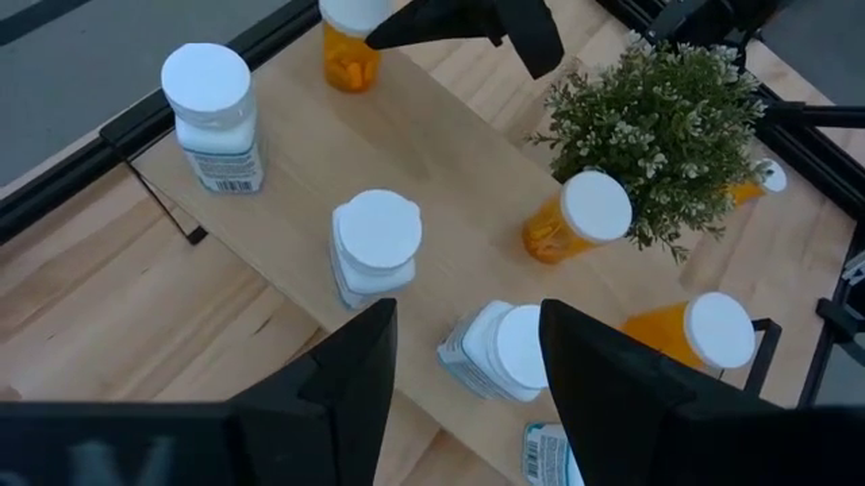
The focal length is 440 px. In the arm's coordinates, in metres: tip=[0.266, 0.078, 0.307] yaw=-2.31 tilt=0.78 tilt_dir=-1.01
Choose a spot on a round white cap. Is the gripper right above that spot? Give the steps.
Round white cap: at (380, 230)
Where the gripper would land: (357, 398)
Error right in the picture ≈ -0.015 m, after correcting for the viewing angle (in raw pixels, the point is right of the landing spot)
Error up in the picture ≈ 0.062 m
Picture right, in the arm's axes = (cos(yaw), sin(yaw)) = (cos(-2.31), sin(-2.31)) = (-0.674, -0.739)
Picture up, in the arm's axes = (-sin(yaw), cos(yaw)) = (0.739, -0.674)
Move = error right × picture right + error up × picture up = -0.015 × (-0.674, -0.739) + 0.062 × (0.739, -0.674) = (0.056, -0.031) m
Goal = tip + move = (0.266, 0.078) + (0.056, -0.031) = (0.322, 0.047) m
Length of the move = √(0.056² + (-0.031)²) = 0.064 m
Lined up (within 0.02 m)? 0.064 ≥ 0.02, so no
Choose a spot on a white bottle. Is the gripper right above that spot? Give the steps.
White bottle: at (206, 72)
Where the gripper would land: (357, 398)
Error right in the picture ≈ -0.103 m
Error up in the picture ≈ 0.131 m
Picture right, in the arm's axes = (cos(yaw), sin(yaw)) = (cos(-2.31), sin(-2.31)) = (-0.674, -0.739)
Picture up, in the arm's axes = (-sin(yaw), cos(yaw)) = (0.739, -0.674)
Move = error right × picture right + error up × picture up = -0.103 × (-0.674, -0.739) + 0.131 × (0.739, -0.674) = (0.166, -0.012) m
Goal = tip + move = (0.266, 0.078) + (0.166, -0.012) = (0.432, 0.066) m
Length of the move = √(0.166² + (-0.012)²) = 0.166 m
Lined up (within 0.02 m)? 0.166 ≥ 0.02, so no
